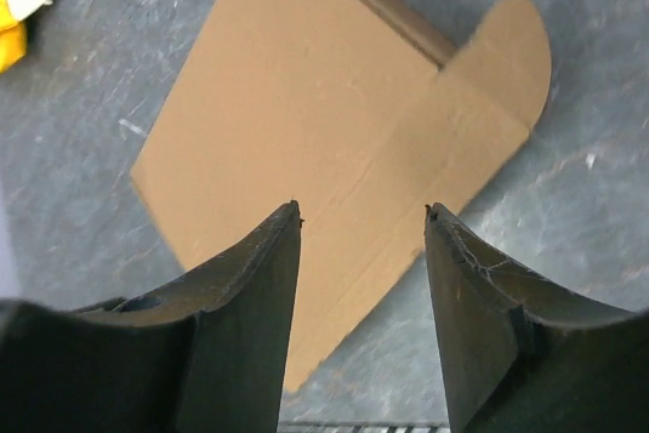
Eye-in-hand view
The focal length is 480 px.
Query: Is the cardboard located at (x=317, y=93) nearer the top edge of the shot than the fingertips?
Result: Yes.
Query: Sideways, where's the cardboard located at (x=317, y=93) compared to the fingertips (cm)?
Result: That's 3 centimeters to the left.
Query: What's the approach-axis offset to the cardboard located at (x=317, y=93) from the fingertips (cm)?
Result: Looks like 14 centimeters.
